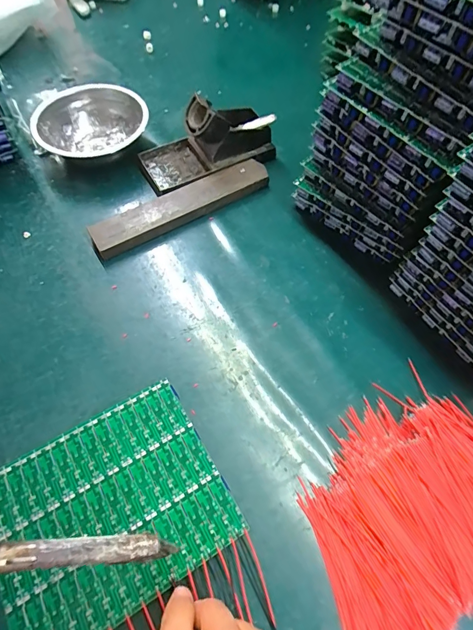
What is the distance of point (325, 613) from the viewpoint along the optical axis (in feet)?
0.78

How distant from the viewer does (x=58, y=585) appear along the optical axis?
23.3cm

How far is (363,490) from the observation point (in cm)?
26.4

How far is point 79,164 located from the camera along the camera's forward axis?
406mm

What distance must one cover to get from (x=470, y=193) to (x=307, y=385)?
182mm

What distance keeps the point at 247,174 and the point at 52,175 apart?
8.71 inches

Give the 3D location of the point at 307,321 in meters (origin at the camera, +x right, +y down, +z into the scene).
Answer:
(0.067, 0.006, 0.344)

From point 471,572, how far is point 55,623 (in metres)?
0.26

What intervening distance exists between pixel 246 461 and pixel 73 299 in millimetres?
217

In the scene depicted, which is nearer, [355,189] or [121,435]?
[121,435]

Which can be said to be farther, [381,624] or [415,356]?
[415,356]

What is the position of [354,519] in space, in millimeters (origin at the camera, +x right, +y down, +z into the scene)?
(82, 142, 258)

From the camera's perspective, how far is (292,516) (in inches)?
10.51

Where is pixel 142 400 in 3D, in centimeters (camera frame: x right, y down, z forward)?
(-7.5, 6.8, 29.3)

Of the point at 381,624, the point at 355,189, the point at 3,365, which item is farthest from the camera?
the point at 355,189

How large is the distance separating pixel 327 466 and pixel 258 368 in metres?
0.09

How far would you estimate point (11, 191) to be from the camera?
412mm

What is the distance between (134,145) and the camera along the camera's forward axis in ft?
1.35

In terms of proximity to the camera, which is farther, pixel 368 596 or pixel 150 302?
pixel 150 302

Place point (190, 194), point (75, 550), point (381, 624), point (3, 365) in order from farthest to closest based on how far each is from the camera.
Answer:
point (190, 194)
point (3, 365)
point (381, 624)
point (75, 550)

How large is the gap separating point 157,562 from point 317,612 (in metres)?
0.11

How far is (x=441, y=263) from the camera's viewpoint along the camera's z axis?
0.29 metres

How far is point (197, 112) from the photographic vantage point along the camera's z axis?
1.279ft
